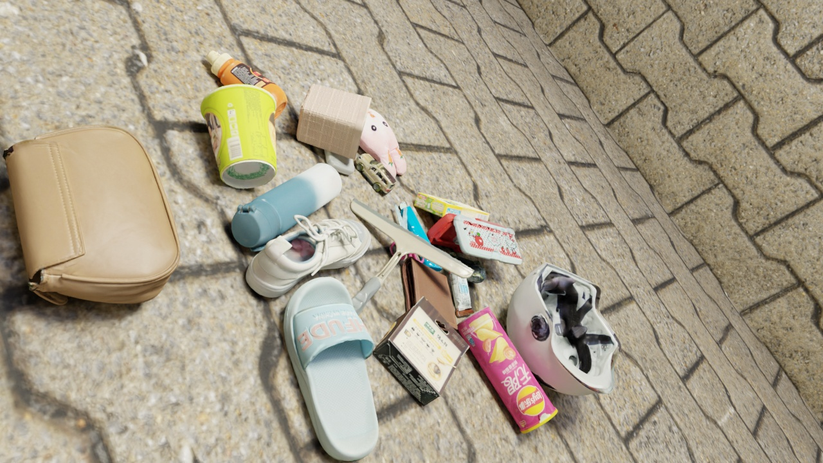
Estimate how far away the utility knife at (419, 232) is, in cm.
111.4
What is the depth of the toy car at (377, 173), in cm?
112.6
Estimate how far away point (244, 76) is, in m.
0.953
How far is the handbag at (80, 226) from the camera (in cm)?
63.5
